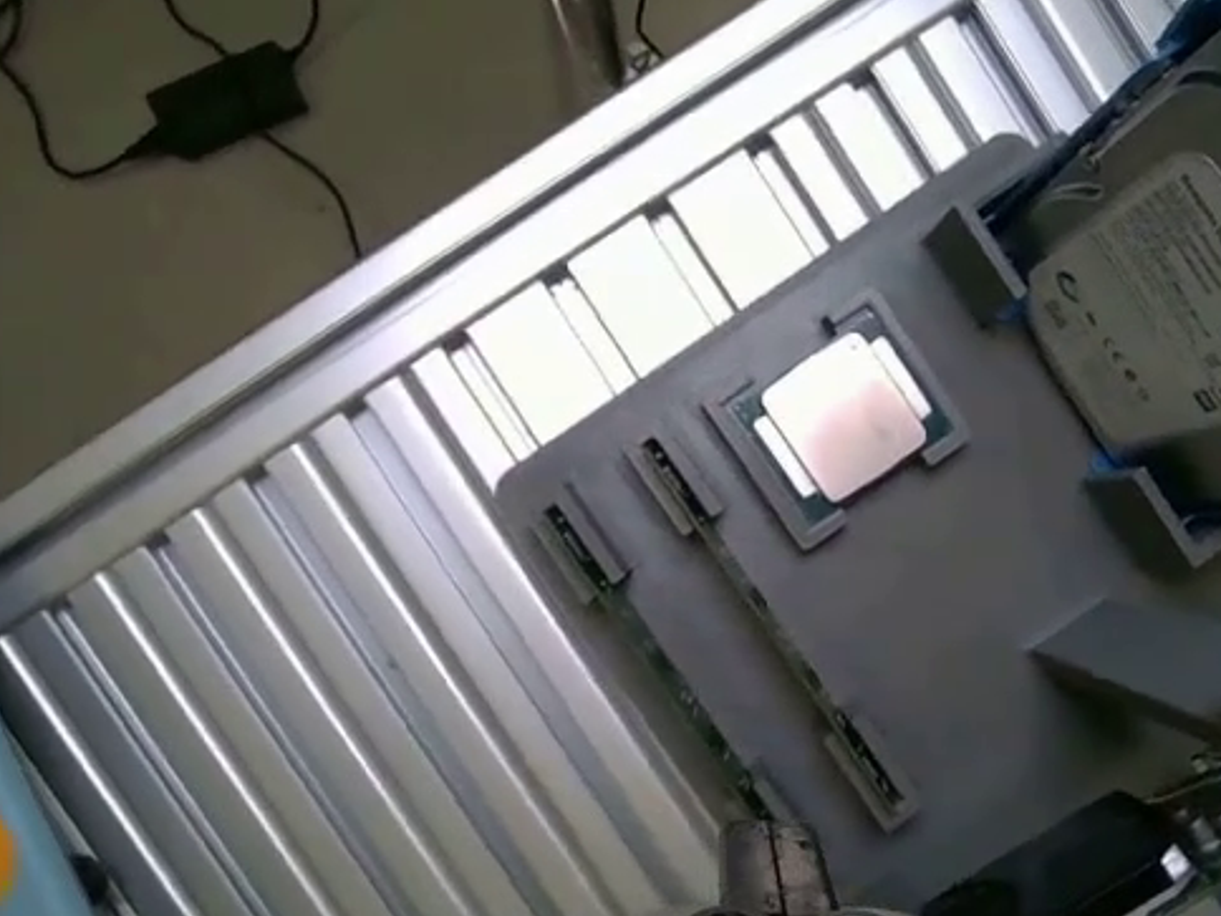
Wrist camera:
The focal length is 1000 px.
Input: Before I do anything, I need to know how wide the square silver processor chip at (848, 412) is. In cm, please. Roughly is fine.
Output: ~5 centimeters
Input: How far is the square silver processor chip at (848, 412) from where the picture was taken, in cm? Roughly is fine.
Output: ~31 centimeters
